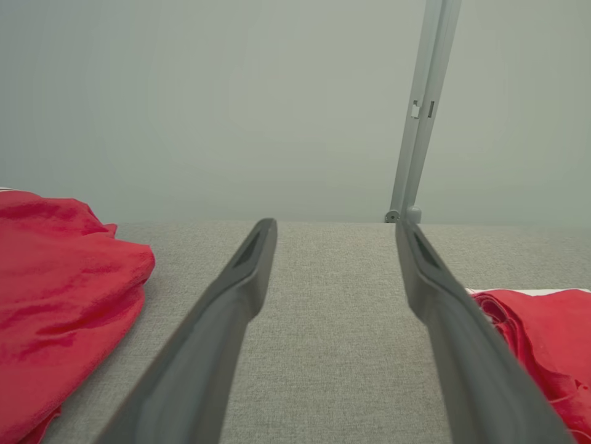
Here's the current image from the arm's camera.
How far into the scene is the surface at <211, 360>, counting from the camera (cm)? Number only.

7

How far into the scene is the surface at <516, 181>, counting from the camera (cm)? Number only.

69

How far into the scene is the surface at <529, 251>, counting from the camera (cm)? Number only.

36

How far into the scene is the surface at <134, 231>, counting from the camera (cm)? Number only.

41

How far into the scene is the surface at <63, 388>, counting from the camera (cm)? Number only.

20

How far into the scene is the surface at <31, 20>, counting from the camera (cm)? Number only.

55

